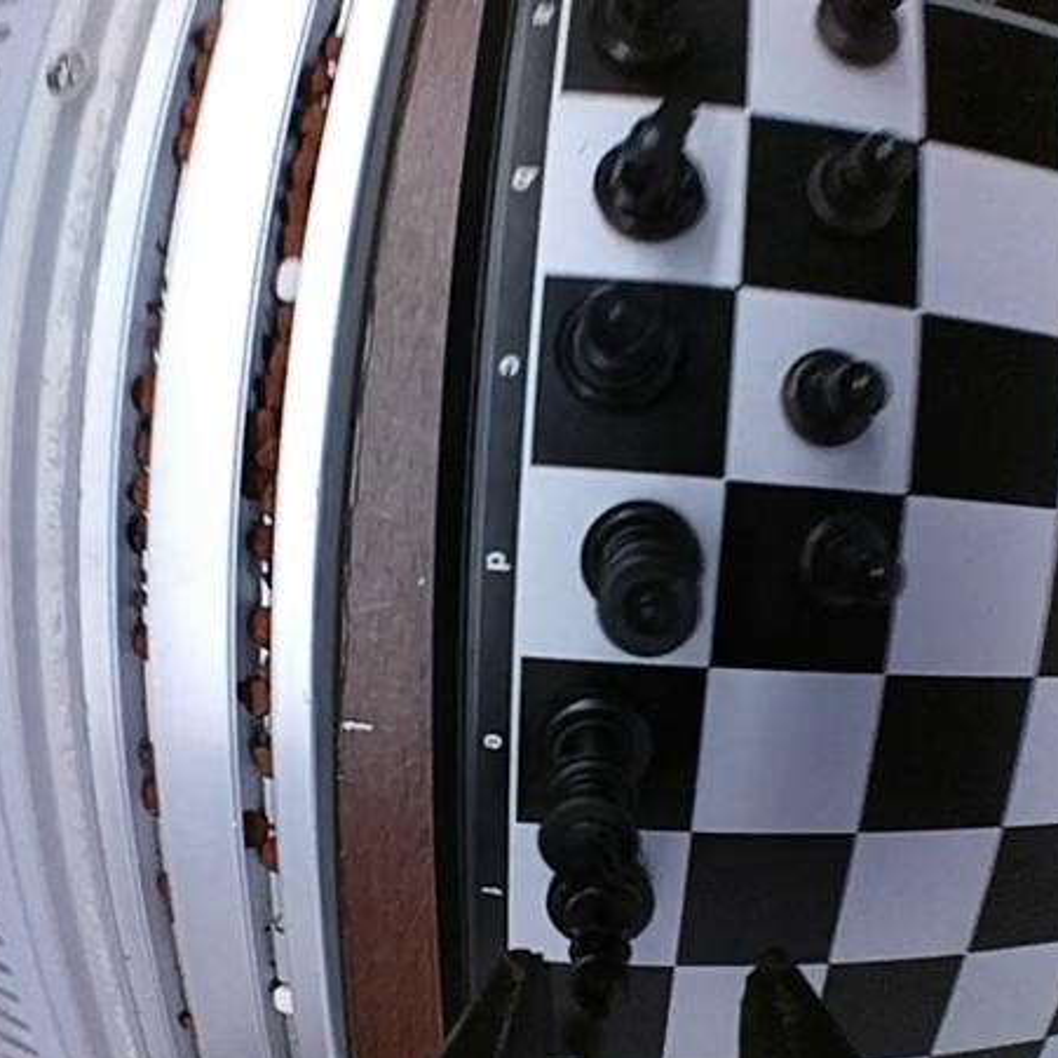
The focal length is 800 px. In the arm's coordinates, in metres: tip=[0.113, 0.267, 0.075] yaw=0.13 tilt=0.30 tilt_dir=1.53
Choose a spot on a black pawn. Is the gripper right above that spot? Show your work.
Black pawn: pixel (833, 388)
Where the gripper would land: (632, 833)
Offset right in the image ≈ 0.030 m
Offset up in the image ≈ 0.076 m
Image right, in the arm's axes = (cos(yaw), sin(yaw)) = (cos(0.13), sin(0.13)) = (0.992, 0.130)
Image up, in the arm's axes = (-sin(yaw), cos(yaw)) = (-0.130, 0.992)
Move = offset right · image right + offset up · image up = 0.030 · (0.992, 0.130) + 0.076 · (-0.130, 0.992) = (0.020, 0.079) m
New position = tip + move = (0.113, 0.267) + (0.020, 0.079) = (0.133, 0.346) m
Length of the move = √(0.020² + 0.079²) = 0.081 m
Lined up (within 0.02 m)? 0.081 ≥ 0.02, so no
